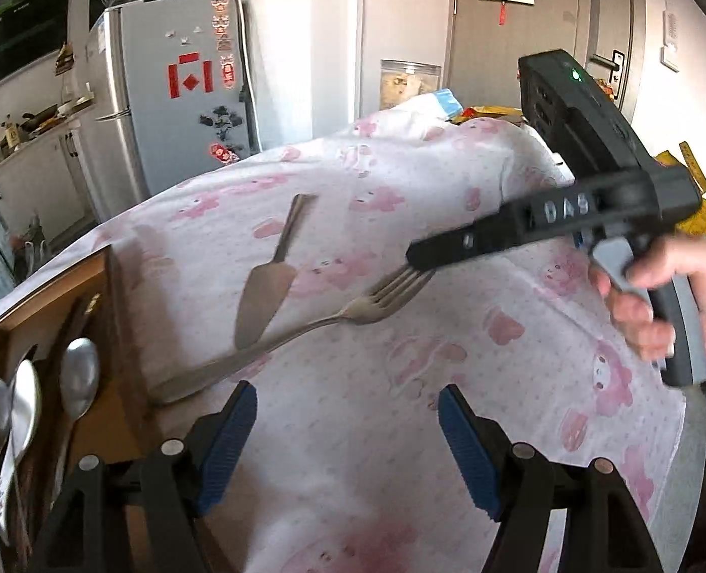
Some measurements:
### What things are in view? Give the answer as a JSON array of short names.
["fork", "small metal spatula-shaped utensil", "spoons", "brown tray", "white and pink patterned cloth", "black handheld device marked DAS", "hand", "refrigerator", "red decorations", "door", "gripper fingers"]

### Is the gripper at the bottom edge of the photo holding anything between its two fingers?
No, the two fingers at the bottom are open with nothing held between them.

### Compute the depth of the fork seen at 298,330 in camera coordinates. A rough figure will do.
19 cm

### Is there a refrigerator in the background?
Yes, there is a silver-grey refrigerator in the background.

